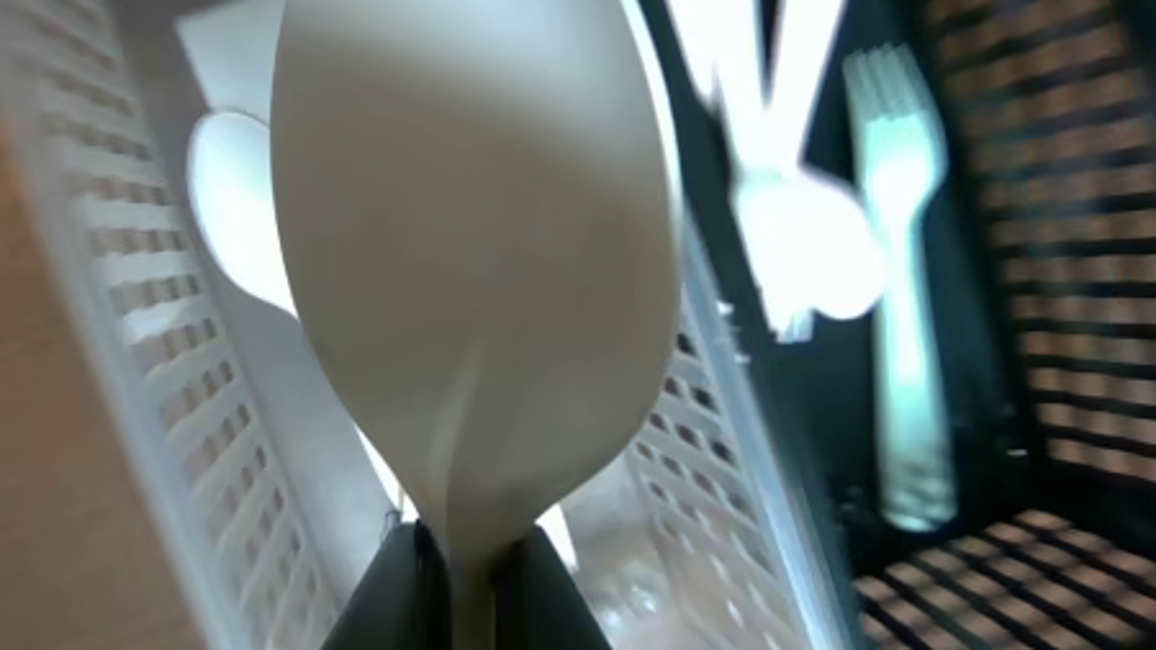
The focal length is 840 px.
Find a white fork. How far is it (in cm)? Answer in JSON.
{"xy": [895, 127], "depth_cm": 26.8}
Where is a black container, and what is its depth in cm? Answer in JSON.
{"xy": [1054, 617], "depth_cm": 22.6}
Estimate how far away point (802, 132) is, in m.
0.27
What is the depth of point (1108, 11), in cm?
21.1
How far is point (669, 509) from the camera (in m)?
0.26
